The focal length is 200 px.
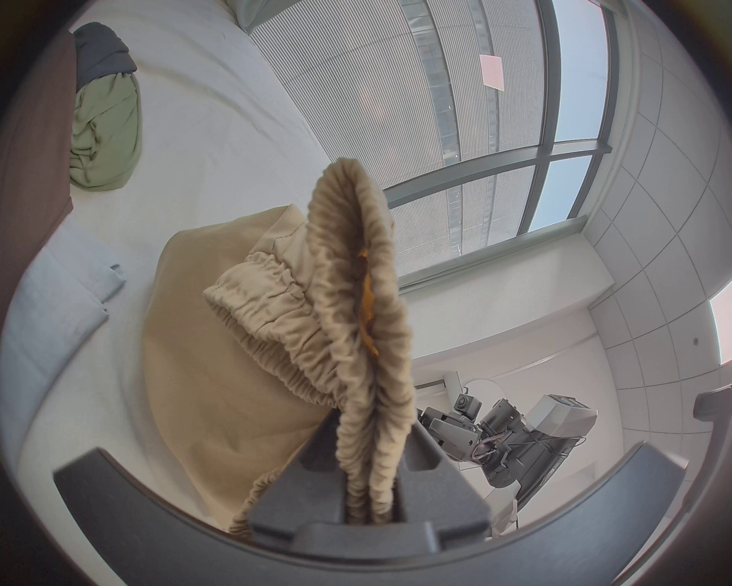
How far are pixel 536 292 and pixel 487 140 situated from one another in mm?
1567

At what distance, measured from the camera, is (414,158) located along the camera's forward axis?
3.824 feet

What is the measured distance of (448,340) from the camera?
1.909m

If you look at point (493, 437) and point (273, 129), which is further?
point (273, 129)

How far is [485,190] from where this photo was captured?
1349 mm

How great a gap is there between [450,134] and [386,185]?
569mm

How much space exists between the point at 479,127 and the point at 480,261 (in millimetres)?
1296

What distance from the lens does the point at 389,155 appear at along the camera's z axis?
3.708 feet

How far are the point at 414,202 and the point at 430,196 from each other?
0.426 feet

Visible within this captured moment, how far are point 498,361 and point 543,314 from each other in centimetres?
91.0

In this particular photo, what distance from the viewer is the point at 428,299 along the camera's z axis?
2.084 meters

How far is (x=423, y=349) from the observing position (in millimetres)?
1971

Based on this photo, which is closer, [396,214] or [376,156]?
[376,156]

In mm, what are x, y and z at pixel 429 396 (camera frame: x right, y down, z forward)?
(821, 1322, 2315)

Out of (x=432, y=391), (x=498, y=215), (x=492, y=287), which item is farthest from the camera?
(x=432, y=391)

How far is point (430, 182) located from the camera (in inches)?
49.49

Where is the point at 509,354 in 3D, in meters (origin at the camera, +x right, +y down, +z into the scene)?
(1.898, 0.810, 2.199)

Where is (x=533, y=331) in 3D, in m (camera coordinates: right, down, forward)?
(2.207, 0.496, 2.099)

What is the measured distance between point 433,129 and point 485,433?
1475 millimetres

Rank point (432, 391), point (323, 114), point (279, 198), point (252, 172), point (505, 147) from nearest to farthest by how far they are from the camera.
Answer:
point (252, 172), point (279, 198), point (323, 114), point (505, 147), point (432, 391)

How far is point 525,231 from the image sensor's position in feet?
6.192

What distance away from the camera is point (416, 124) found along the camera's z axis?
0.949 m

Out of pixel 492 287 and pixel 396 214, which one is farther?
pixel 492 287
